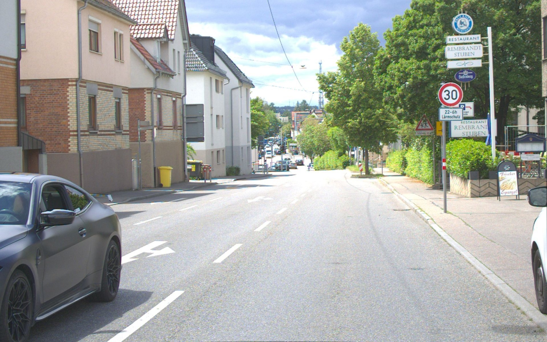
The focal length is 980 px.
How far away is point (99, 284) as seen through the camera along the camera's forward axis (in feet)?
32.3

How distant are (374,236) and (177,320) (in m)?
9.99

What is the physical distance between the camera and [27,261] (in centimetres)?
784

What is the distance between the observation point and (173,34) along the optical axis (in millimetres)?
52270

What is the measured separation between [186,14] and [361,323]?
49473mm

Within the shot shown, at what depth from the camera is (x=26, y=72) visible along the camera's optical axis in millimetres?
29962

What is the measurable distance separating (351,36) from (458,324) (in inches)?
2501

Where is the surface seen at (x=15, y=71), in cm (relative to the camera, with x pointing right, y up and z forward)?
(-768, 286, 2923)

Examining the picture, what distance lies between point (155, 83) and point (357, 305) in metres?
40.3

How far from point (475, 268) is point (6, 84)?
18.5 m

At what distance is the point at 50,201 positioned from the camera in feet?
31.8

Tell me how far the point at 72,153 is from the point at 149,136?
44.3ft

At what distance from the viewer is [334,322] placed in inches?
369

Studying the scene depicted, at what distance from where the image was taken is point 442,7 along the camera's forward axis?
41.6 m

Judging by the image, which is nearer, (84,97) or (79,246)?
(79,246)

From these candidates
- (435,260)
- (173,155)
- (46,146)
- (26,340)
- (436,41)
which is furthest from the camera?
(173,155)

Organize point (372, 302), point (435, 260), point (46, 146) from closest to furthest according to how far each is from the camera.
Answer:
point (372, 302) < point (435, 260) < point (46, 146)

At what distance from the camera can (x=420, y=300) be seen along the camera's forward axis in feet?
35.3

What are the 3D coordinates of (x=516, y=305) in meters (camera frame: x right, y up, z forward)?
(2.59, -1.45, 10.34)

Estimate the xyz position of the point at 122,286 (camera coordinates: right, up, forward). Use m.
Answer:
(-1.64, -1.30, 10.77)

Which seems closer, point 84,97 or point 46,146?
point 46,146

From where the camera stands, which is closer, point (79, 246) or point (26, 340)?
point (26, 340)

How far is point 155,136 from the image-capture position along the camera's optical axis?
164ft
